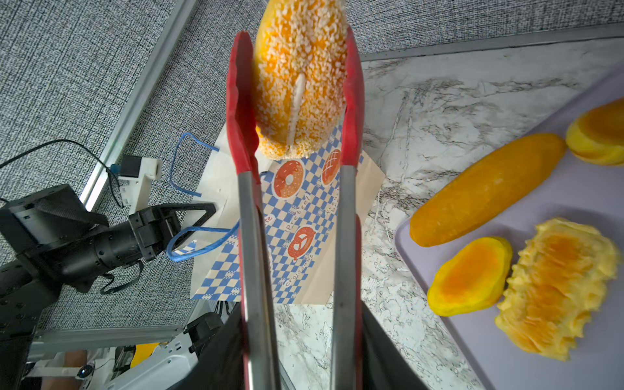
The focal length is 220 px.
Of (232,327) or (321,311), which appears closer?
(232,327)

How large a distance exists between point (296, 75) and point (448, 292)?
0.323 m

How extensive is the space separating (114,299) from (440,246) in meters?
0.834

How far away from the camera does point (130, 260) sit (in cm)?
31.6

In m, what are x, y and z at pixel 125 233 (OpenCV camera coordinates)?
(-0.249, 0.061, 0.308)

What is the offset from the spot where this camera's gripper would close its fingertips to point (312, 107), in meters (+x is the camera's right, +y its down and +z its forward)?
(0.006, -0.088, 0.014)

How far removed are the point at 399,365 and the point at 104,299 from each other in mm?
836

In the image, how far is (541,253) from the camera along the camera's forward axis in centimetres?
24.6

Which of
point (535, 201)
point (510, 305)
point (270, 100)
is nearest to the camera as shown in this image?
point (270, 100)

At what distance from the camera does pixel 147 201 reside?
34.3cm

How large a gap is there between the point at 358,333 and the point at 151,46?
68.2 cm

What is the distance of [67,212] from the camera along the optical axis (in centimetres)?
26.5

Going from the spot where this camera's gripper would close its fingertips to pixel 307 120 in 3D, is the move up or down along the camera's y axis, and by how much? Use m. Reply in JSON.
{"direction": "up", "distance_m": 0.083}

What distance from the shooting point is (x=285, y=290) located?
0.353 metres

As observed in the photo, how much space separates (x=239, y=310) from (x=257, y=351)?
0.063 ft

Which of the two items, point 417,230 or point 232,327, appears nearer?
point 232,327

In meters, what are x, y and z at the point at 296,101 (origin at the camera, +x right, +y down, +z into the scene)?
(-0.003, -0.039, 0.105)

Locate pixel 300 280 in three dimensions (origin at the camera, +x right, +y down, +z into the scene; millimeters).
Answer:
(-5, 146, 368)

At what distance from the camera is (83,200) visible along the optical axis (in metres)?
0.505

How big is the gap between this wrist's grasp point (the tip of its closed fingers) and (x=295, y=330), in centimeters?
44.6

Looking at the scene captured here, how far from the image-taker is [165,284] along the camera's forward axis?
0.702 meters

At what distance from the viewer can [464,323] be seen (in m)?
0.298

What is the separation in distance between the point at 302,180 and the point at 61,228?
30.0cm

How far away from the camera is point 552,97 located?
1.045 feet

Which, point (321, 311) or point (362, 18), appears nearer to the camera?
point (321, 311)

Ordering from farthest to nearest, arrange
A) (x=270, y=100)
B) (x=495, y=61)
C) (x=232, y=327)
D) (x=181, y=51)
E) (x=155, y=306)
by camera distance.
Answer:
(x=155, y=306) > (x=181, y=51) > (x=495, y=61) > (x=270, y=100) > (x=232, y=327)

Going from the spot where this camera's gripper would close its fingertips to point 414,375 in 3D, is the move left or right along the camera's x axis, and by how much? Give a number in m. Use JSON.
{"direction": "right", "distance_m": 0.031}
